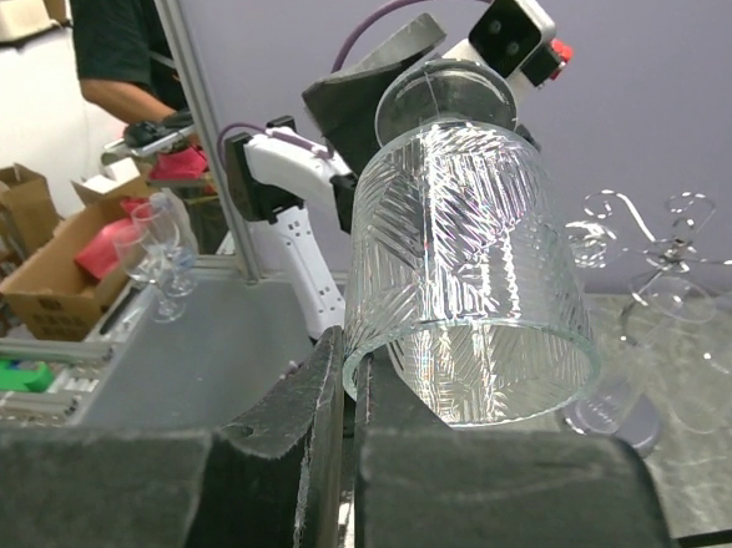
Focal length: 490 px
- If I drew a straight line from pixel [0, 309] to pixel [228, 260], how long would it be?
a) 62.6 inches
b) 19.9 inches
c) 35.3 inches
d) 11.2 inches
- a
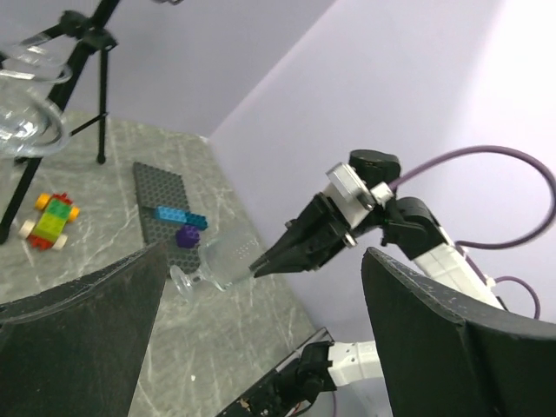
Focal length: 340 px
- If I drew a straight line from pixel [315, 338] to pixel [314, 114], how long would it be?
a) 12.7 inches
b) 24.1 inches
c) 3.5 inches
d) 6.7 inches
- b
